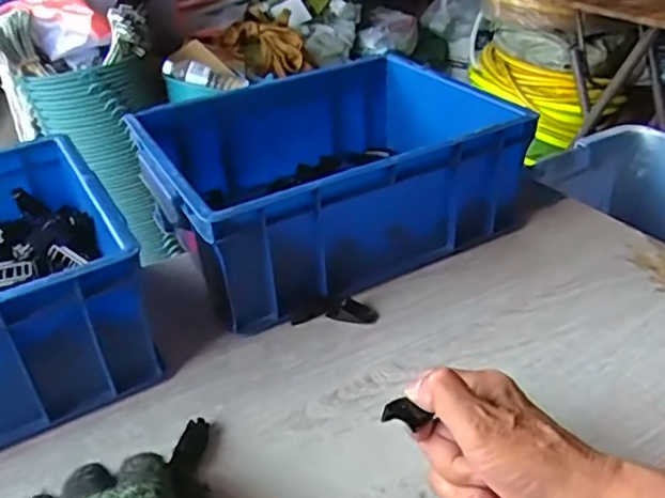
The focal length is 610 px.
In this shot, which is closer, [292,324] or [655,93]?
[292,324]

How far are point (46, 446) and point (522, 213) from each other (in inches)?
19.30

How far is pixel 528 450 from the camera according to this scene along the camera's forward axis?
1.049 ft

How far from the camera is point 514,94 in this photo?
2.066 m

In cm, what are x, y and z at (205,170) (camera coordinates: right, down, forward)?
(-14.5, -9.0, 70.4)

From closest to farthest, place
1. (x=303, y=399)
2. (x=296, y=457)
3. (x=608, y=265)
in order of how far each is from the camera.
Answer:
(x=296, y=457)
(x=303, y=399)
(x=608, y=265)

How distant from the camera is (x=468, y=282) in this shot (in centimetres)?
57.9

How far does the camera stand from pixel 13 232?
0.599 metres

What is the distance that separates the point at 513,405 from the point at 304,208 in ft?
0.760

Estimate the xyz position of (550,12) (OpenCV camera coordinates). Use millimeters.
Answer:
(663, -721, 1869)

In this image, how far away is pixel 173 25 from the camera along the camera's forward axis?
2.032 meters

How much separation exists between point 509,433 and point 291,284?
252 millimetres

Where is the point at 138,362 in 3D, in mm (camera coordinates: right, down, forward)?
(-152, 89, 481)

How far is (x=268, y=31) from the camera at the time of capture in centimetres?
209.5

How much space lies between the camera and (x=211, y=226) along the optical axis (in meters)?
0.462

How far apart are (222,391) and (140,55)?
1171 millimetres

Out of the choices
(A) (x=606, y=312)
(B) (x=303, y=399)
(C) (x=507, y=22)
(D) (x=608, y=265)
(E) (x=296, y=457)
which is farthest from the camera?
(C) (x=507, y=22)

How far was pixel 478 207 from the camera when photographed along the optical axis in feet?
1.989

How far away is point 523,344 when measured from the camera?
50.6cm

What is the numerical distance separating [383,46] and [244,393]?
7.466 feet

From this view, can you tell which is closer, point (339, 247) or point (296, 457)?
point (296, 457)

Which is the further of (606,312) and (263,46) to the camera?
(263,46)

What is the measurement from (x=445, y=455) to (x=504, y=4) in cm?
185.8
